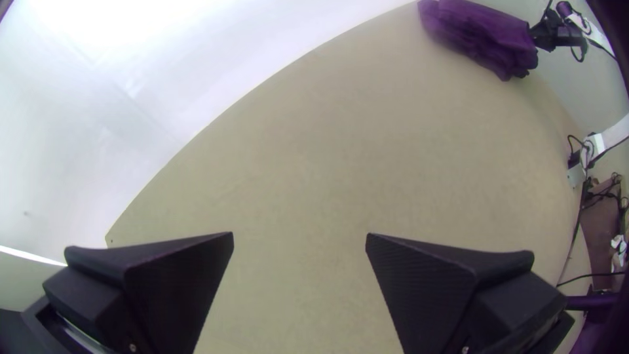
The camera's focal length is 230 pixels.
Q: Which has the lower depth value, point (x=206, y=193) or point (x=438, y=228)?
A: point (x=438, y=228)
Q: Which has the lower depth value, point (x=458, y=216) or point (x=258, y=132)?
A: point (x=458, y=216)
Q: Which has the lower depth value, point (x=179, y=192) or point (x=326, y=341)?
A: point (x=326, y=341)
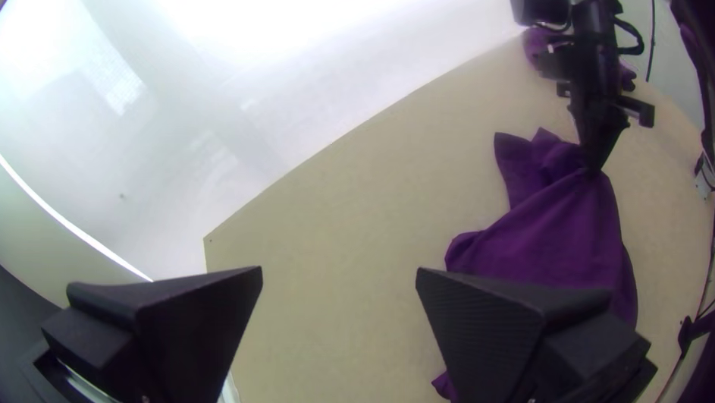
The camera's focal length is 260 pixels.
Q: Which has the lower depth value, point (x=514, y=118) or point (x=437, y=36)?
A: point (x=514, y=118)
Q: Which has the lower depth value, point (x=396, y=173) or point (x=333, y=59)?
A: point (x=396, y=173)
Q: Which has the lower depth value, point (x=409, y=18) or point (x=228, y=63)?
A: point (x=228, y=63)
